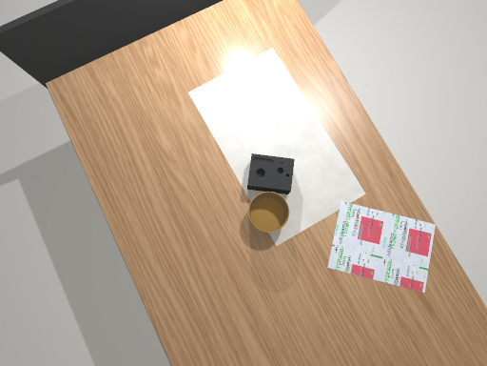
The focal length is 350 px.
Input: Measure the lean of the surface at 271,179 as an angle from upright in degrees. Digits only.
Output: 90
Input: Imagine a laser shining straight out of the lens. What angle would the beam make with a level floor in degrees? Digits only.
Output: 80
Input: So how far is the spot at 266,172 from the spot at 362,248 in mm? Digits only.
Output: 378
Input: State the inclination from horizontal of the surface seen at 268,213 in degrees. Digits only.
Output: 0
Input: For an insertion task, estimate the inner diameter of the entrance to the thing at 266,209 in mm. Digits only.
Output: 115
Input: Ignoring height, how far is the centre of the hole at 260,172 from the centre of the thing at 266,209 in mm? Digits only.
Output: 119
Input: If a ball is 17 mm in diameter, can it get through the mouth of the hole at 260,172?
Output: Yes.
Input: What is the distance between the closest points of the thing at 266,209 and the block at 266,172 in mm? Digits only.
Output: 10
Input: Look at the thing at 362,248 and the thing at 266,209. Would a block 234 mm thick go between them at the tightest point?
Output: No.
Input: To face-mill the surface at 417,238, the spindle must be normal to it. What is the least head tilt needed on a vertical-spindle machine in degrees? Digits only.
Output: 0
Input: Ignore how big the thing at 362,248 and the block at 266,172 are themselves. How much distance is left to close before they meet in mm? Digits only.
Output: 166
